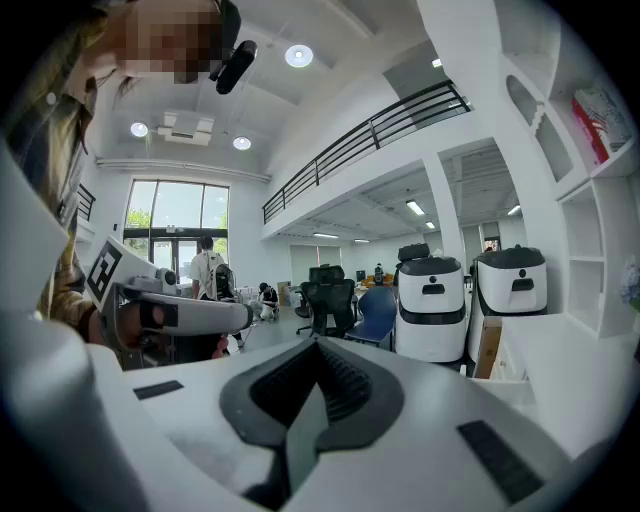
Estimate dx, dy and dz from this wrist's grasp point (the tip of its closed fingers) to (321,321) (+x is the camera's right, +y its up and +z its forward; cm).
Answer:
(2.3, -60.5, 143.8)

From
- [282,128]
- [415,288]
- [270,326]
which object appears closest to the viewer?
[415,288]

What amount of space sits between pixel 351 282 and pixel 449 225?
1322mm

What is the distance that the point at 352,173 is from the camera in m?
2.38

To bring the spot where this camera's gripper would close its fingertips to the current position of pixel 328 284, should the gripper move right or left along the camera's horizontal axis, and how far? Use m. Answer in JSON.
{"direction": "right", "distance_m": 0.086}

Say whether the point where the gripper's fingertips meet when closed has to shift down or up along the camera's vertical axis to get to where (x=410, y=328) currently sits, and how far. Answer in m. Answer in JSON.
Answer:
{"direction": "down", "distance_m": 0.483}

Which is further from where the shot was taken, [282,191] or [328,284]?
[282,191]

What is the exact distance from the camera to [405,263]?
3.819 feet

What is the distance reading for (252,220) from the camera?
501.2 cm

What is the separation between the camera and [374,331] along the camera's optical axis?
1.31m

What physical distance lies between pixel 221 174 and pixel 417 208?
6.14 meters

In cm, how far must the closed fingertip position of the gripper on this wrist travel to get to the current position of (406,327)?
126.9

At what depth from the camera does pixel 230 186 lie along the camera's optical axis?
4533 millimetres

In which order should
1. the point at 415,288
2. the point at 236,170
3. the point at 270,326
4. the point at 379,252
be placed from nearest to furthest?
the point at 415,288
the point at 270,326
the point at 236,170
the point at 379,252

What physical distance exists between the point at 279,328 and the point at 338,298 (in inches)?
74.99

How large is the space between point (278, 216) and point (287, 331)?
3210 millimetres

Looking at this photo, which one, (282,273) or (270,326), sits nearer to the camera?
(270,326)

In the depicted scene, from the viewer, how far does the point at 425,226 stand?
4.92 metres

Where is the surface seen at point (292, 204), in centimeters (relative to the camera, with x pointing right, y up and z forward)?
(-72.0, 145.7, 377.3)

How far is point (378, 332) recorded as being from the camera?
1.28 metres

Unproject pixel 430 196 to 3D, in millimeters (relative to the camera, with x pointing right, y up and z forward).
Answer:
(2541, 1465, 2857)

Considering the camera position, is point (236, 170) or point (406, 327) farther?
point (236, 170)

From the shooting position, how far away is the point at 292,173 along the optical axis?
3.90m

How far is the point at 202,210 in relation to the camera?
4159 mm

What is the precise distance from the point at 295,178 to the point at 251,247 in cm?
275.3

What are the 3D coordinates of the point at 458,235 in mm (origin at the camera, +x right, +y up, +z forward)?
(1526, 271, 1302)

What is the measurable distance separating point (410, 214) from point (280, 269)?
4.77 metres
